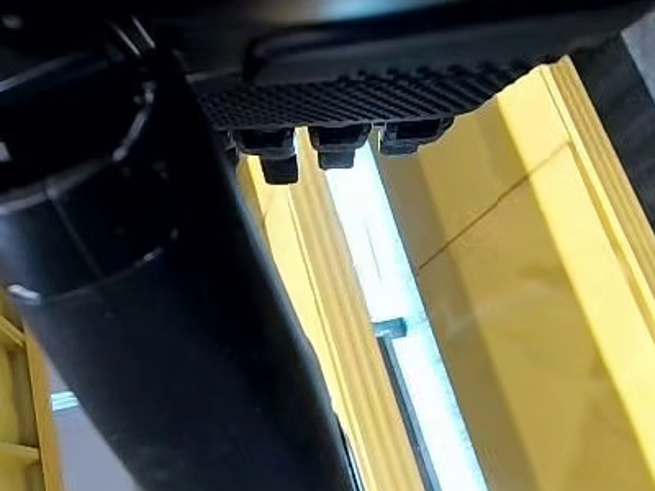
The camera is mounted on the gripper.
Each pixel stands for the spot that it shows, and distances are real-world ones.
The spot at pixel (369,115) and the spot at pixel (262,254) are 3 centimeters apart.
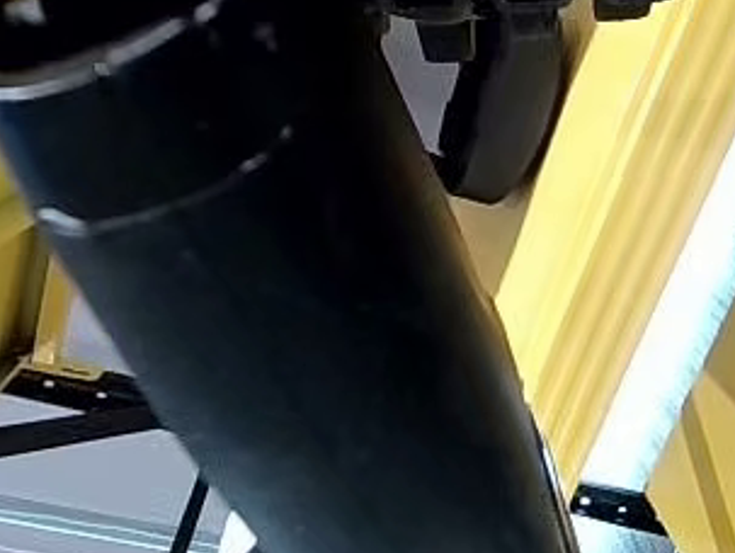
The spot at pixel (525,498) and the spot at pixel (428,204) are 4 centimeters apart.
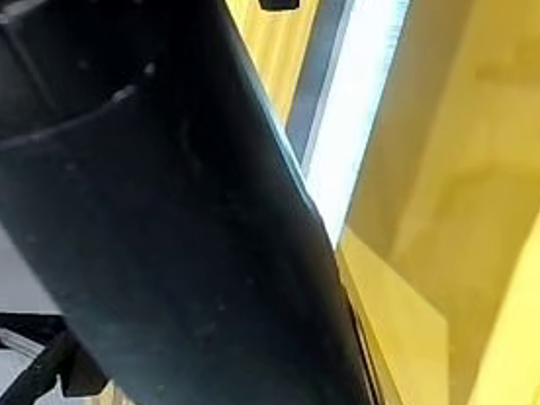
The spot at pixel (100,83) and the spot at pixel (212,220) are 2 centimeters apart.
